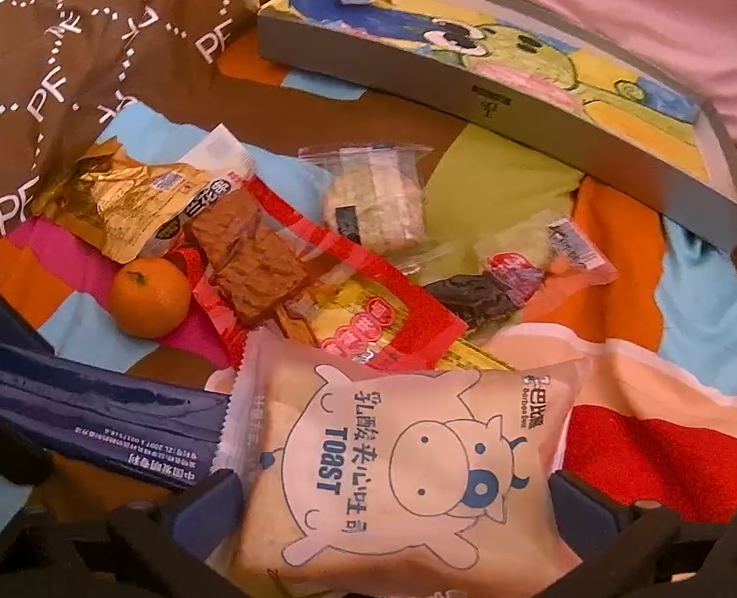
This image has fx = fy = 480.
depth reading for the point at (624, 49) - 39.1 cm.
the point at (631, 513) depth - 8.3 cm.
distance from camera to the point at (562, 187) - 25.7 cm.
Euclidean distance the point at (523, 565) to the point at (562, 187) - 21.2 cm.
point-to-point distance the point at (471, 495)–the point at (631, 513) - 4.9 cm.
farther one between the point at (240, 54) and the point at (523, 565) - The point at (240, 54).
